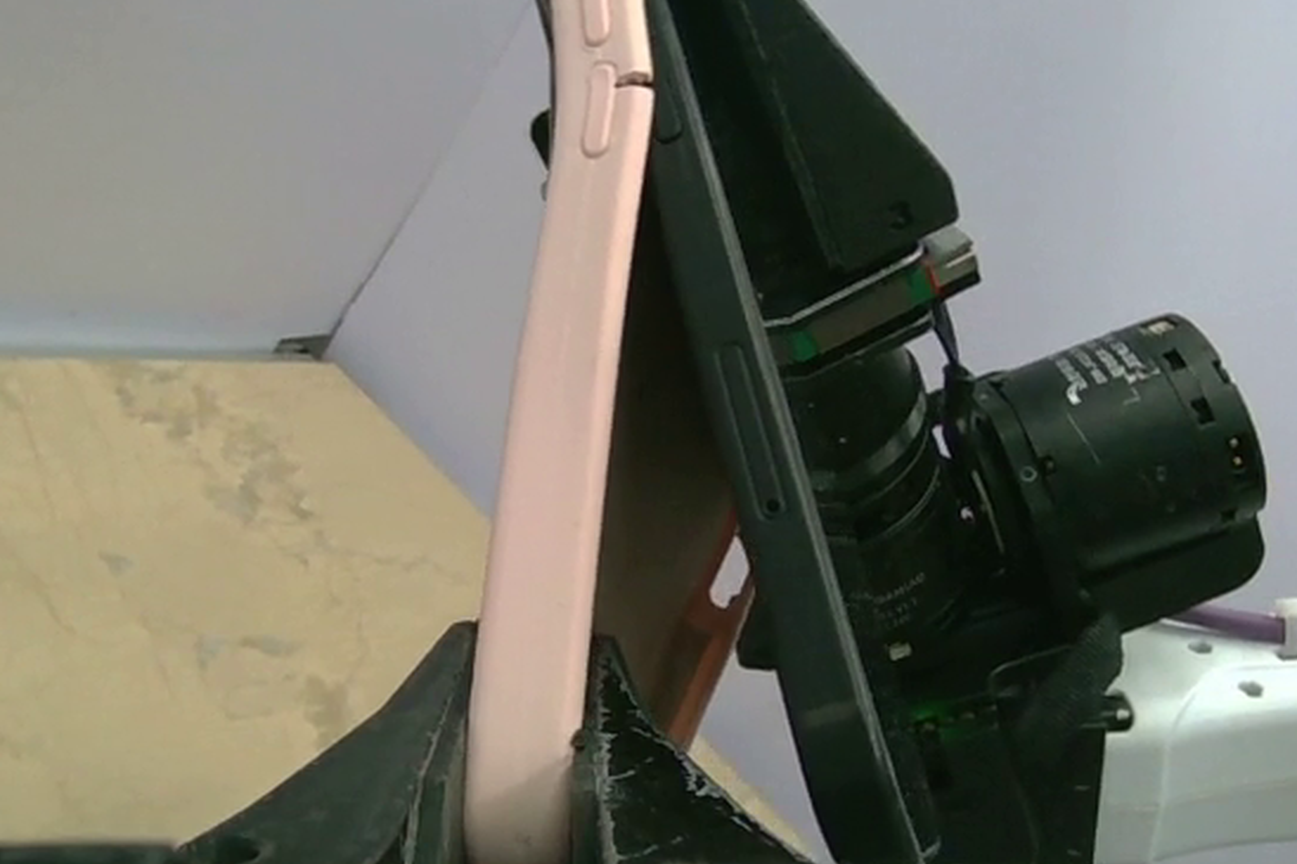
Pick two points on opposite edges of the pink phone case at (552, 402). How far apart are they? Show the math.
Physical size ≈ 1.1 cm
Edges: (513, 399), (612, 408)
Size in pixels = √((612 − 513)² + (408 − 399)²) = 99 px
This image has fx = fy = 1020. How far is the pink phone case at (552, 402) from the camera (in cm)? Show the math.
Depth = focal length × physical size / size in pixels = 1020 × 1.1 / 99 = 11.3 cm
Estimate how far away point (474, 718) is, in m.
0.10
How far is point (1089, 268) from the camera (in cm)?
64.6
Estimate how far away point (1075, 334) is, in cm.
65.3
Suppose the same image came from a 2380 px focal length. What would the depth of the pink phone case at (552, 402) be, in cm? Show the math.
Depth = focal length × physical size / size in pixels = 2380 × 1.1 / 99 = 26.4 cm
